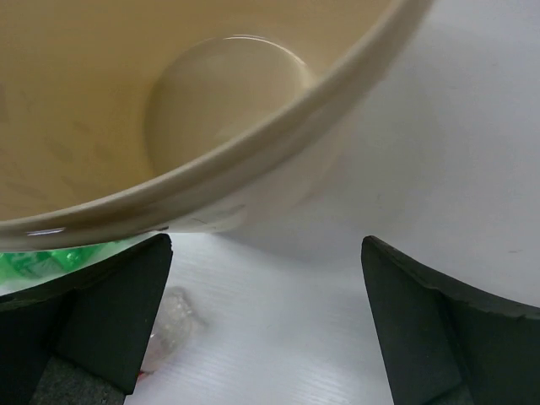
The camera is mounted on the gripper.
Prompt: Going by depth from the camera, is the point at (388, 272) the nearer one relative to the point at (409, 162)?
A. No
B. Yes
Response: B

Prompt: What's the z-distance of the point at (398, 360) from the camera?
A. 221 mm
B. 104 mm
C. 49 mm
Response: B

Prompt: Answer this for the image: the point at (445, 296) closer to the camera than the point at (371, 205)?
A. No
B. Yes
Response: B

